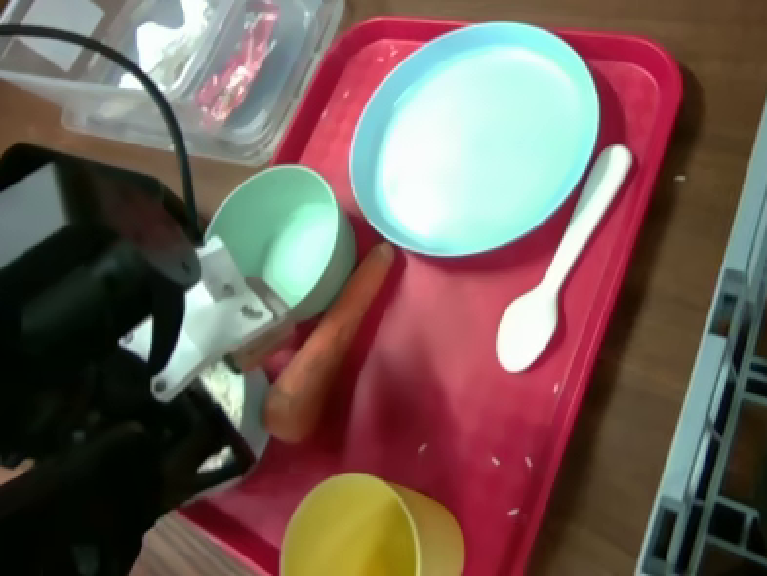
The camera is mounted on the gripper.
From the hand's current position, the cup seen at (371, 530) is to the left.
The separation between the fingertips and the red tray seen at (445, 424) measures 0.30 meters.
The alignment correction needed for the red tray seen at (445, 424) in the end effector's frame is 0.01 meters to the left and 0.20 meters down.
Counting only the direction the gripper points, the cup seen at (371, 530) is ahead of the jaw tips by 0.17 meters.
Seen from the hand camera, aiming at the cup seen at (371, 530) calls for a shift down.
